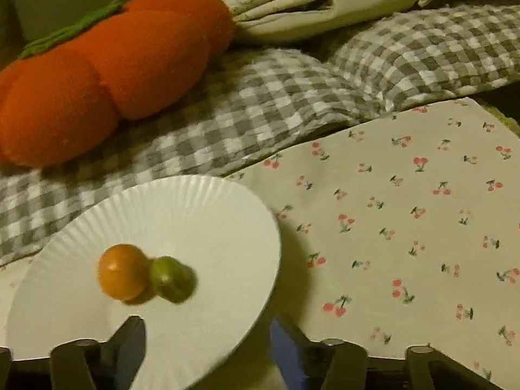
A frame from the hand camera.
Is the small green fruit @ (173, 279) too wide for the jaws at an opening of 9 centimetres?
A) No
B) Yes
A)
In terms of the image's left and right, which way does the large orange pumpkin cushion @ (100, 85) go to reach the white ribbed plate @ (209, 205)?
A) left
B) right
B)
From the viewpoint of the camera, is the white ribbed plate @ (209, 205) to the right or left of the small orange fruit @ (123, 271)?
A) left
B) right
B)
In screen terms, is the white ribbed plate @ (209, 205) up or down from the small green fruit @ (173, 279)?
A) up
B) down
A)
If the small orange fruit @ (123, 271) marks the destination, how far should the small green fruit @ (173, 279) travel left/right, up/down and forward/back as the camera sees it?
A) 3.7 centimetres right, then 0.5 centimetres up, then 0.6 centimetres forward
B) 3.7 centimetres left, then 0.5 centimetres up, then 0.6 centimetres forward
B)
